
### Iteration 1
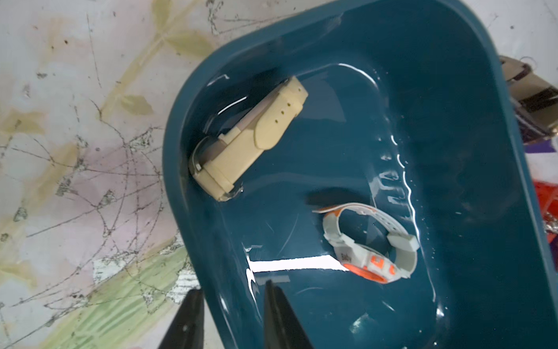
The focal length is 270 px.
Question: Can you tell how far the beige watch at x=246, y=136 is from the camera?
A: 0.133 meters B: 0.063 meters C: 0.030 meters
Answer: A

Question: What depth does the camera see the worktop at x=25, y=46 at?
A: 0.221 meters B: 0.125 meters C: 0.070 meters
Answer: B

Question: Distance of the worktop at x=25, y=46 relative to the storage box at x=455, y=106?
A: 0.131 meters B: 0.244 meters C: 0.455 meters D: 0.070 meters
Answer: B

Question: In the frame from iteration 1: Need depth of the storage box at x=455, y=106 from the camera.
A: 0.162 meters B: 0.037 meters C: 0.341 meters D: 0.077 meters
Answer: A


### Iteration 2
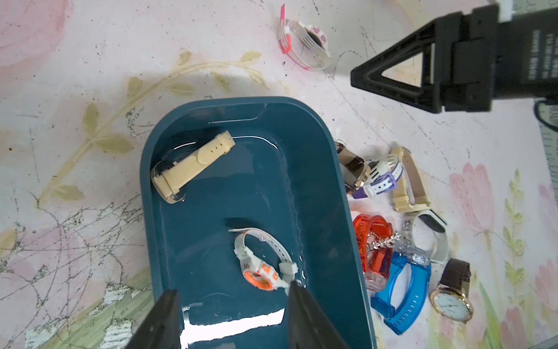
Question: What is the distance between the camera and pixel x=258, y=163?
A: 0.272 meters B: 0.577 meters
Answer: A

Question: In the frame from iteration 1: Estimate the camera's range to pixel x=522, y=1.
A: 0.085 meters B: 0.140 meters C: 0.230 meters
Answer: C

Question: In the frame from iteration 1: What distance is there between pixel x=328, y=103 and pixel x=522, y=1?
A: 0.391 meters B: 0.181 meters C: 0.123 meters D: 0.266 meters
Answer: B

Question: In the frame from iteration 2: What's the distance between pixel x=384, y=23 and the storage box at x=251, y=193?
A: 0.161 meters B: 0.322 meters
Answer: B

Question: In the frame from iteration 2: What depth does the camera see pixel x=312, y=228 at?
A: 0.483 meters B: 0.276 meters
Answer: B

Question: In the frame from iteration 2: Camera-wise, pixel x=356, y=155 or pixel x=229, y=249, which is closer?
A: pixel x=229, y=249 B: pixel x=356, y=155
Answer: A

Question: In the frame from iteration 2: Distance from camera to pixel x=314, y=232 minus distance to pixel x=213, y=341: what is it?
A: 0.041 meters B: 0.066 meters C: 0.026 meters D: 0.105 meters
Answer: A

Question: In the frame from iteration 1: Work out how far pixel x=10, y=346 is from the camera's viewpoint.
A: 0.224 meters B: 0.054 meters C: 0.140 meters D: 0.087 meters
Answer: C

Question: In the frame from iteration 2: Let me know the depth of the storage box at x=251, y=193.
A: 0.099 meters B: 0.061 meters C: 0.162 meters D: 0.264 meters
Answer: D

